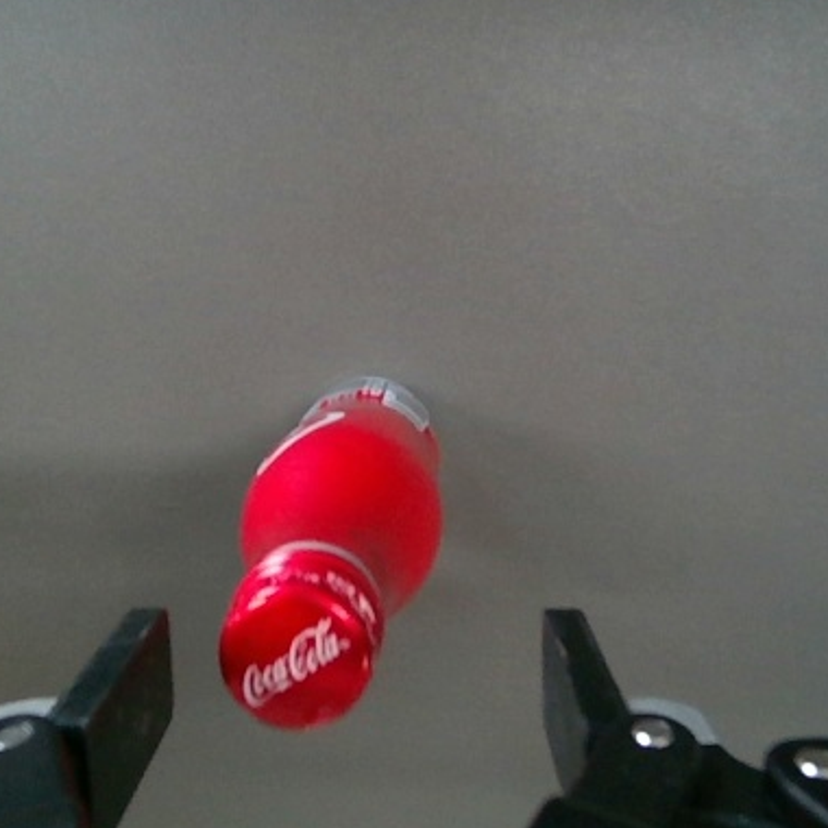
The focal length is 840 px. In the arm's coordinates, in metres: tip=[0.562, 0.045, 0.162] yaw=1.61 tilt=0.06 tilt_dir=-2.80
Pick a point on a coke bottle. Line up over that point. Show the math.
Coke bottle: pixel (338, 534)
Spot straight below the gripper: (345, 640)
Gap right in the image ≈ -0.001 m
Gap up in the image ≈ 0.017 m
Image right, in the arm's axes = (cos(yaw), sin(yaw)) = (cos(1.61), sin(1.61)) = (-0.039, 0.999)
Image up, in the arm's axes = (-sin(yaw), cos(yaw)) = (-0.999, -0.039)
Move = gap right × image right + gap up × image up = -0.001 × (-0.039, 0.999) + 0.017 × (-0.999, -0.039) = (-0.017, -0.002) m
New position = tip + move = (0.562, 0.045) + (-0.017, -0.002) = (0.545, 0.043) m
Distance to move = √((-0.017)² + (-0.002)²) = 0.017 m
Lined up already (within 0.02 m)? 0.017 < 0.02, so yes
